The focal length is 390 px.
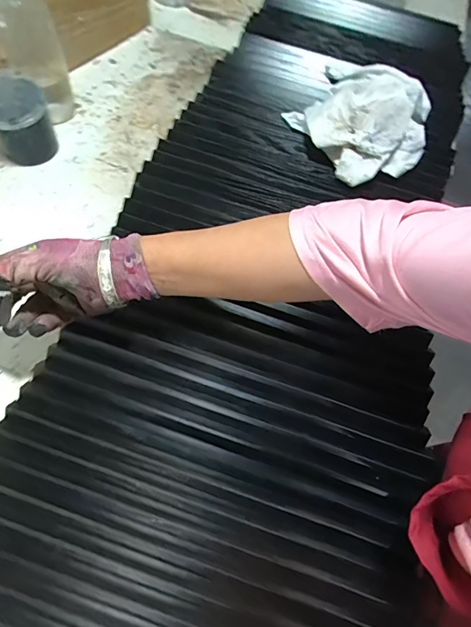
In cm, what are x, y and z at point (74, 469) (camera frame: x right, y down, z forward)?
(-14.2, 13.8, 34.5)

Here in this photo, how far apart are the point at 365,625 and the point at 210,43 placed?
917 mm

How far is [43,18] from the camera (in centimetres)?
49.3

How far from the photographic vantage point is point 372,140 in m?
0.51

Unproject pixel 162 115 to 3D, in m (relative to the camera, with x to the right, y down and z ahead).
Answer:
(-0.119, -0.325, 0.641)

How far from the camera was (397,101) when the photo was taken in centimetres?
53.4

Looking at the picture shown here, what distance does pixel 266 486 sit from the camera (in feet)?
1.18

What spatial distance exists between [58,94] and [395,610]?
75.0 cm

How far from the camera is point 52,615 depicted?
30.4 centimetres

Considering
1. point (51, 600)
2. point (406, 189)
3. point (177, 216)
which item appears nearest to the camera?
point (51, 600)

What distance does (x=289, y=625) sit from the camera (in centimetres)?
31.2

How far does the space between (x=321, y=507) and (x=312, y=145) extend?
45.7 cm

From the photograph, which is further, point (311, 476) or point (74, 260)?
point (311, 476)

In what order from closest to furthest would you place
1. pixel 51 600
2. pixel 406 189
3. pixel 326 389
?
1. pixel 51 600
2. pixel 326 389
3. pixel 406 189

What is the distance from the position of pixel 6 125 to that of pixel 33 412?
375 mm

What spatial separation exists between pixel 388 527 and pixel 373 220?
0.27 m

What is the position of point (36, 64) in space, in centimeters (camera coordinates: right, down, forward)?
(-27.5, -34.4, 54.0)

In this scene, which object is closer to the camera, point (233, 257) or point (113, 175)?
point (233, 257)

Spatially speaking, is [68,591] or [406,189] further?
[406,189]

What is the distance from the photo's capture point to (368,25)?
2.392ft

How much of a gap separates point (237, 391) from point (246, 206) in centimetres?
24.9

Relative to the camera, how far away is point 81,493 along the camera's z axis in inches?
13.32

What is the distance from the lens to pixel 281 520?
34.4 cm
